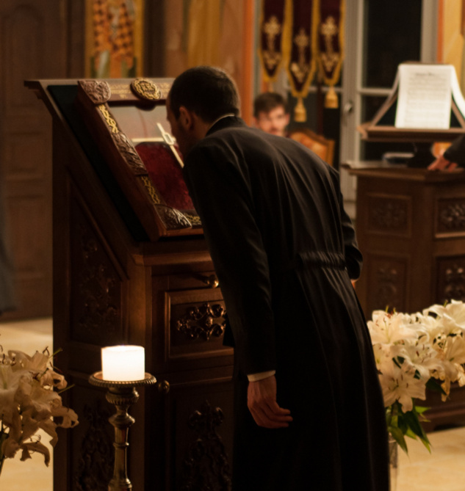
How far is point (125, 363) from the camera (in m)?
4.36
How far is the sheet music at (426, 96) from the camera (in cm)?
853.7
